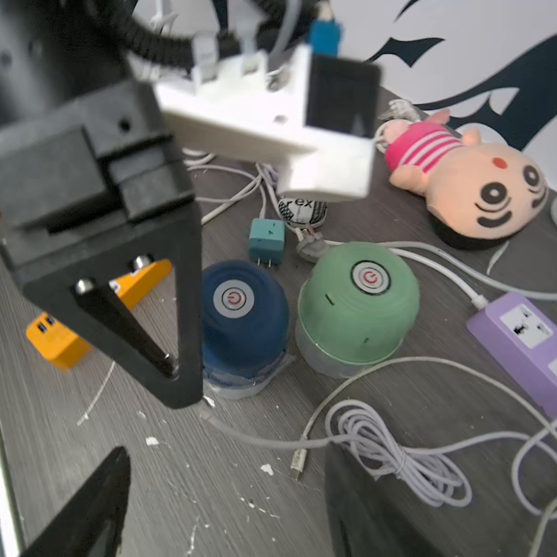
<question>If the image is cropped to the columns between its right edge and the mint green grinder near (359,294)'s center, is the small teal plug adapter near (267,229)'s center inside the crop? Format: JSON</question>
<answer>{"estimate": "no"}</answer>
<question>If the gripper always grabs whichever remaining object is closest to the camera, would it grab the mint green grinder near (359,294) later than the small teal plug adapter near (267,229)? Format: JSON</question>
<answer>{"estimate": "no"}</answer>
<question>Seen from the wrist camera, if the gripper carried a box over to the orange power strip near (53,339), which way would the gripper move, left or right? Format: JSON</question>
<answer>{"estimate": "left"}</answer>
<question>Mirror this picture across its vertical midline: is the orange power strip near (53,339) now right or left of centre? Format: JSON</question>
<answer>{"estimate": "right"}</answer>
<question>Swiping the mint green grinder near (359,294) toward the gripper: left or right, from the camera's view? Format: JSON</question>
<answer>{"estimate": "left"}</answer>
